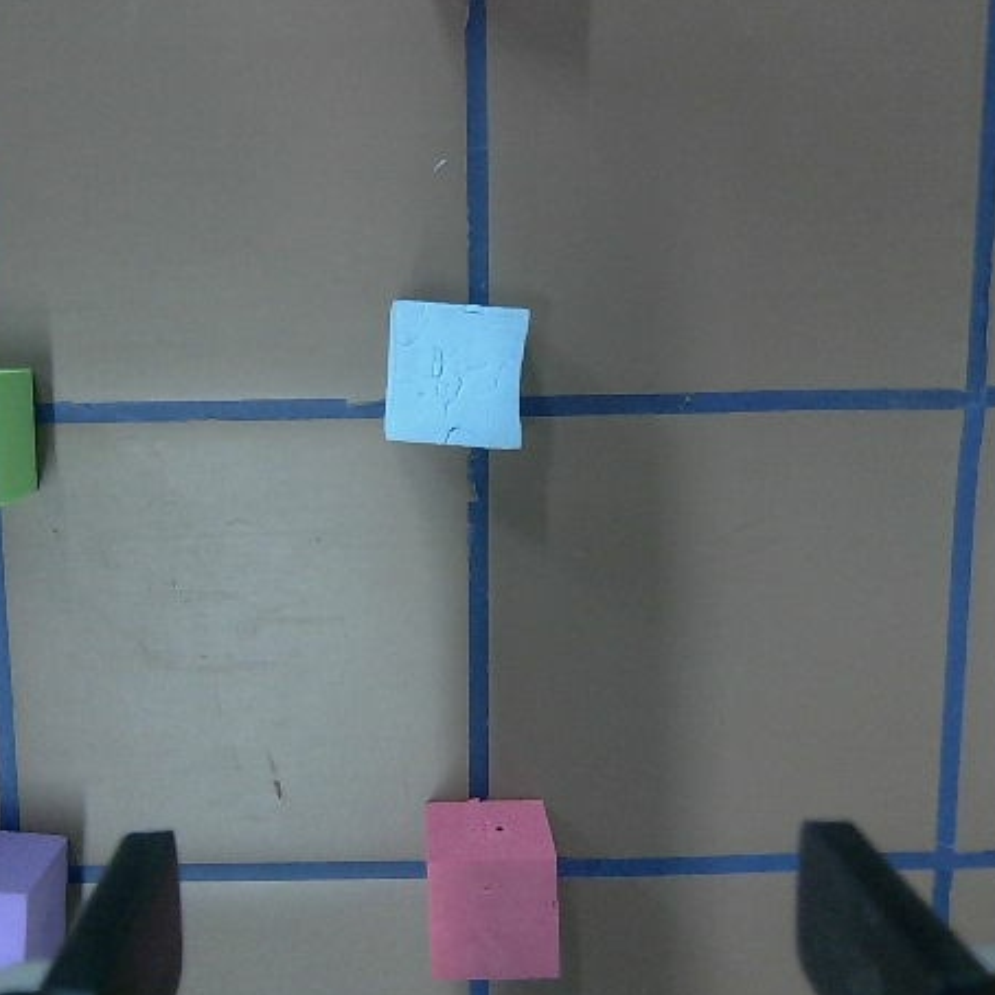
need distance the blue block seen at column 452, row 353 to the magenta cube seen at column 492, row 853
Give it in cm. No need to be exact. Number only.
23
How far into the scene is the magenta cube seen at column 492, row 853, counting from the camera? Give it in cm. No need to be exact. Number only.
47
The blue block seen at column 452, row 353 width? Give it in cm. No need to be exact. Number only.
5
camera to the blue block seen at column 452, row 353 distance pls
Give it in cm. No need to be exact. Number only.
43
